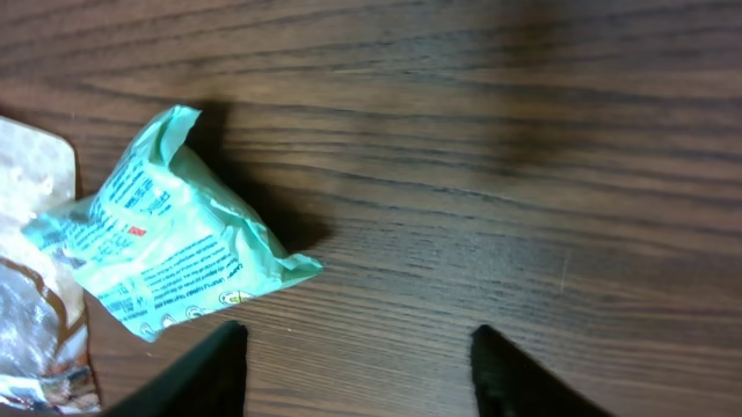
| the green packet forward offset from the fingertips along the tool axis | 4 centimetres |
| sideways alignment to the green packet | Left 7 centimetres |
